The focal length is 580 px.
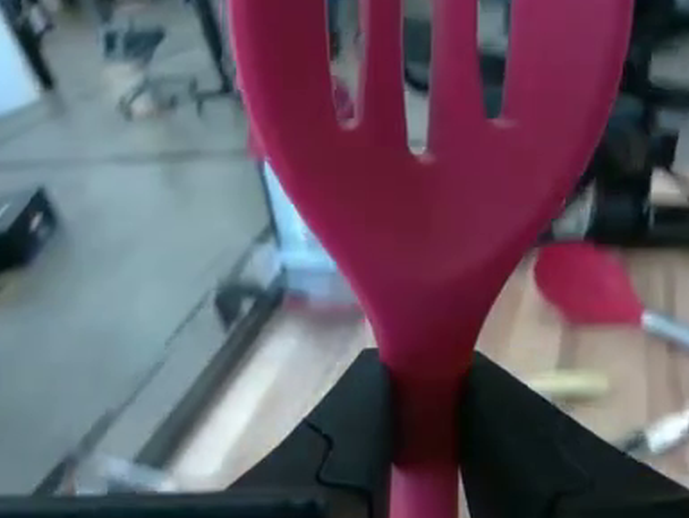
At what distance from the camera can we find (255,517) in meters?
0.035

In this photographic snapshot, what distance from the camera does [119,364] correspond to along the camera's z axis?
2.130 metres

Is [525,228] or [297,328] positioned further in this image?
[297,328]

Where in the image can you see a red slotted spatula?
(430, 160)

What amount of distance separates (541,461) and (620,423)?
43.2cm

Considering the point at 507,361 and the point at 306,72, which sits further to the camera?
the point at 507,361

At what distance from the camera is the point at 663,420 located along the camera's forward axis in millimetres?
430

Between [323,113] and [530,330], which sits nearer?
[323,113]

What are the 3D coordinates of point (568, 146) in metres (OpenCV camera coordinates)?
(0.033, -0.017, 0.085)

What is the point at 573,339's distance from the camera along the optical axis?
52.3 cm

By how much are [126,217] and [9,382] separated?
46.92 inches

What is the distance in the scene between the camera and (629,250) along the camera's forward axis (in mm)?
607

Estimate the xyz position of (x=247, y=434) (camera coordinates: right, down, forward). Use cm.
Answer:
(-8.7, 15.9, 52.5)

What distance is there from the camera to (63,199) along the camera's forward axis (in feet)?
11.704

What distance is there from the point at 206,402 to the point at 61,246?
111.46 inches

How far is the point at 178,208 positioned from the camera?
122.22 inches

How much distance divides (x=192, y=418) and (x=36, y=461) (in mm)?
1585

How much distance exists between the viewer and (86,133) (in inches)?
179.20
